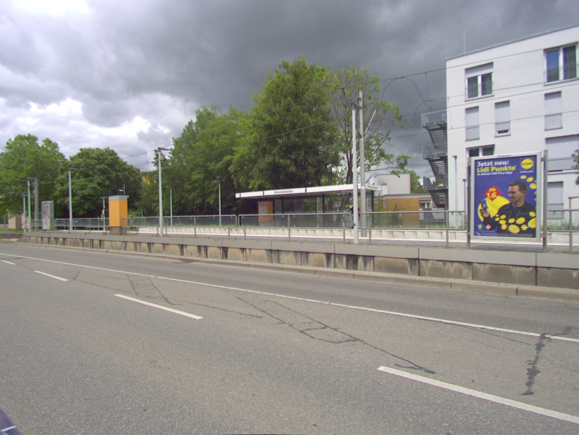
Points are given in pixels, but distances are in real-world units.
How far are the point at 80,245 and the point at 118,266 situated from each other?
10.4 m

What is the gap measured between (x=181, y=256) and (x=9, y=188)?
208 ft

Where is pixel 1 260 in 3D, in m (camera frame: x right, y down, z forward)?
(-12.00, 1.75, 14.30)

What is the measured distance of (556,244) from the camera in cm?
905

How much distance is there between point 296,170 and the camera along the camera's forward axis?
26.9 m

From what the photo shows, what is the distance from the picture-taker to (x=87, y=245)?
65.8 ft

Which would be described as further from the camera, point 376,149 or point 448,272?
point 376,149

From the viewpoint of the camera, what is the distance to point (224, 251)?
1351 centimetres

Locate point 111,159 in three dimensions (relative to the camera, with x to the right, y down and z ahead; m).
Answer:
(-32.03, -10.08, 63.06)

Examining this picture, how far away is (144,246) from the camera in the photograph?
16.7 m

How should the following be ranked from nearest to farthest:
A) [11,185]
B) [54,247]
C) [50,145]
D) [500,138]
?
[54,247], [500,138], [11,185], [50,145]

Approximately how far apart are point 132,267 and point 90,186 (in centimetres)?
5514

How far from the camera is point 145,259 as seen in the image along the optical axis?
14671 mm

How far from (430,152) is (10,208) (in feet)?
243

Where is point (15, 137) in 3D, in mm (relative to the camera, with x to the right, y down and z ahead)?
(-50703, -14303, 63584)

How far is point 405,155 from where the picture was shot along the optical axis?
42.2 metres

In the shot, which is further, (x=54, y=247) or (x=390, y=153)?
(x=390, y=153)

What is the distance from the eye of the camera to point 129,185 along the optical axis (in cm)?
6136

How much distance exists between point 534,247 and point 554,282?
3.26ft

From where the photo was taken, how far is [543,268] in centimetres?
796

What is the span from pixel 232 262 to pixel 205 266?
3.14ft

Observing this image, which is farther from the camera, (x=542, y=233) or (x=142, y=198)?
(x=142, y=198)

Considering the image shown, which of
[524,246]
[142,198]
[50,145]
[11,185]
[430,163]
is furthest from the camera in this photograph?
[50,145]
